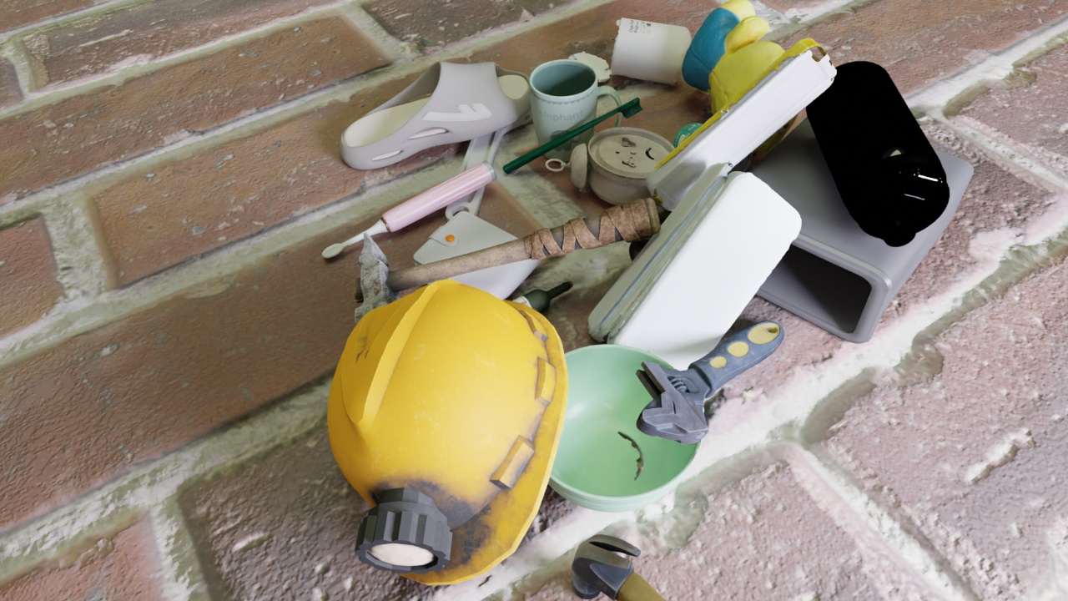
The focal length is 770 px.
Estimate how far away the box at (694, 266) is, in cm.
73.8
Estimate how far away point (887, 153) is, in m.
0.68
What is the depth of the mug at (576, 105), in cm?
94.4
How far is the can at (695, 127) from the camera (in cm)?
89.4
